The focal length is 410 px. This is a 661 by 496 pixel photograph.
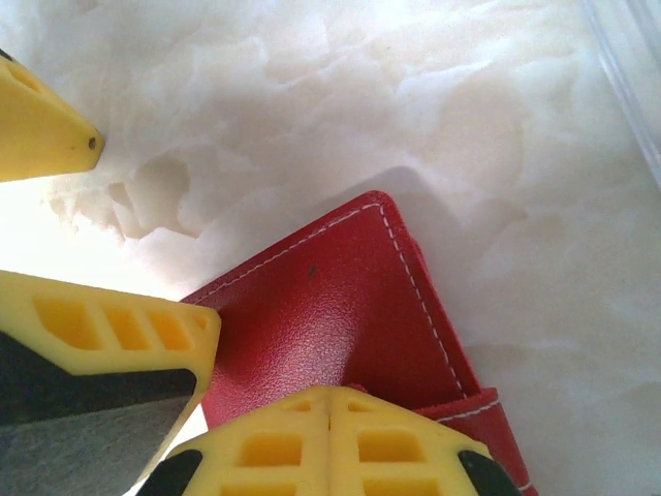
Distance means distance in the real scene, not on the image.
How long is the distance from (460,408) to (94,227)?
0.141m

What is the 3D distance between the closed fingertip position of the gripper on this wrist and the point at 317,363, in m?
0.012

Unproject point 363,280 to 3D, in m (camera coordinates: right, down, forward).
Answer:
(0.008, 0.007, 0.096)

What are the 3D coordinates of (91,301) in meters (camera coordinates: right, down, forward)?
(-0.042, 0.009, 0.071)

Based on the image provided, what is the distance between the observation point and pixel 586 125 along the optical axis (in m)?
0.082

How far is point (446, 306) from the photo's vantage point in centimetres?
9.7

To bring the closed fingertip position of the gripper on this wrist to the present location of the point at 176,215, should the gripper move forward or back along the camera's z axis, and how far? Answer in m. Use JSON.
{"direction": "forward", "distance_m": 0.040}

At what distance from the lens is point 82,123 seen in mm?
138

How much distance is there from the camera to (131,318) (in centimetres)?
8.0

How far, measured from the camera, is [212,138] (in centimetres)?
12.5

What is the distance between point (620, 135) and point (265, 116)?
86 millimetres

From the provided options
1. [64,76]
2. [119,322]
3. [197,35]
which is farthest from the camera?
[64,76]

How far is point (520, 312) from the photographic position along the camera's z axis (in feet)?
0.295

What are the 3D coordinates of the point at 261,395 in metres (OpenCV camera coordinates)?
(-0.018, 0.038, 0.108)

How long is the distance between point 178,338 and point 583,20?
0.108 meters

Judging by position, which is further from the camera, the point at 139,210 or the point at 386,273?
the point at 139,210

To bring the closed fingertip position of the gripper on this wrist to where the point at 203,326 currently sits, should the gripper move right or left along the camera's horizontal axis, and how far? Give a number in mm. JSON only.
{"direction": "left", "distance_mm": 32}

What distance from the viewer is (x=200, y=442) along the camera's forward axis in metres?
0.066

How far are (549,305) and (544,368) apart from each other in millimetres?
14

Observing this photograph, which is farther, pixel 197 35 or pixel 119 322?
pixel 197 35

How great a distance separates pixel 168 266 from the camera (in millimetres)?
136

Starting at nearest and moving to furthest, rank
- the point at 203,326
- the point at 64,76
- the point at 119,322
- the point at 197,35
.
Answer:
the point at 119,322
the point at 203,326
the point at 197,35
the point at 64,76

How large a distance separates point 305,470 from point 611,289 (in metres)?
0.070

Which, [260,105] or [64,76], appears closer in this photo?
[260,105]

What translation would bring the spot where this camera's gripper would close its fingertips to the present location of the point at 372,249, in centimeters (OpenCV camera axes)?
(0.9, -3.6, 0.2)

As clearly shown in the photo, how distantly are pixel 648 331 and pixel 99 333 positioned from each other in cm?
10.3

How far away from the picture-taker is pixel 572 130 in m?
0.084
